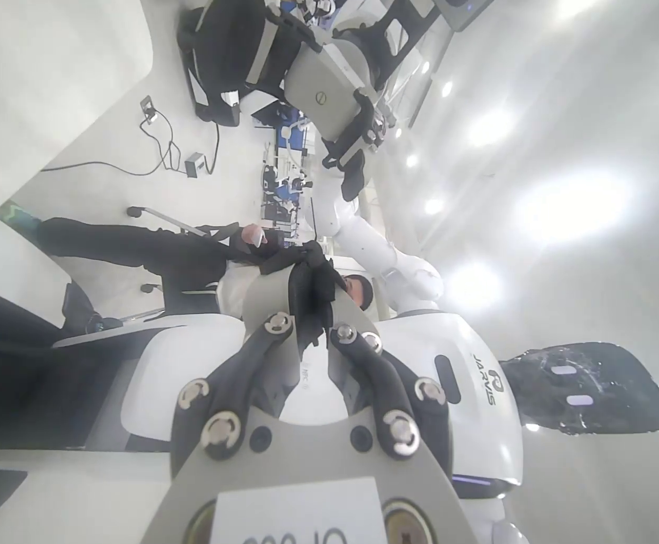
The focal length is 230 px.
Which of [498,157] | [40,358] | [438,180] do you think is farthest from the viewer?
[438,180]

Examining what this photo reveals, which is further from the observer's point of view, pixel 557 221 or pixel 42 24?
pixel 557 221

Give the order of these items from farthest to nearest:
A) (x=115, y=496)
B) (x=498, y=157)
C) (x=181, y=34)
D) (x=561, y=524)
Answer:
(x=498, y=157) > (x=561, y=524) > (x=181, y=34) > (x=115, y=496)

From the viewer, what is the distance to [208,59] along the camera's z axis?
139mm

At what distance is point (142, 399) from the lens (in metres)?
0.295

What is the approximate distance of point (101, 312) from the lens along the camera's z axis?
1.116m

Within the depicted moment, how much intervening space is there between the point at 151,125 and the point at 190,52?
0.701 metres

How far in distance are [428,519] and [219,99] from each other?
2.419m

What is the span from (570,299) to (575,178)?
1574 mm

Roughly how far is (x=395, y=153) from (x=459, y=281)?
11.341 feet

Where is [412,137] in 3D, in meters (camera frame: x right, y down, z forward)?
(1.824, -3.035, 5.376)

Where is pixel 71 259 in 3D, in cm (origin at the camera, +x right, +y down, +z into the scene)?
(-108.2, -5.2, 91.9)

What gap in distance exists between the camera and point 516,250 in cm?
381.2

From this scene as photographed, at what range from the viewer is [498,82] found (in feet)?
12.710

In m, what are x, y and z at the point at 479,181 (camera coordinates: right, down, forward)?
(2.587, -1.570, 4.223)

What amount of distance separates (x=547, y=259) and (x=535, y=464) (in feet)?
8.731

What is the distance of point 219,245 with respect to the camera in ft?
3.406

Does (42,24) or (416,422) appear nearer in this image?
(416,422)

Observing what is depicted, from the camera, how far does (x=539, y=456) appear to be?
10.125 feet

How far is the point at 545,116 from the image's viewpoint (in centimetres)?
344.1

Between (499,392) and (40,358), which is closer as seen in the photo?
(499,392)

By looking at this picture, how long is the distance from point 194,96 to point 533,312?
4886 mm

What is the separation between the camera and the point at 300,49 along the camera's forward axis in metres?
0.162
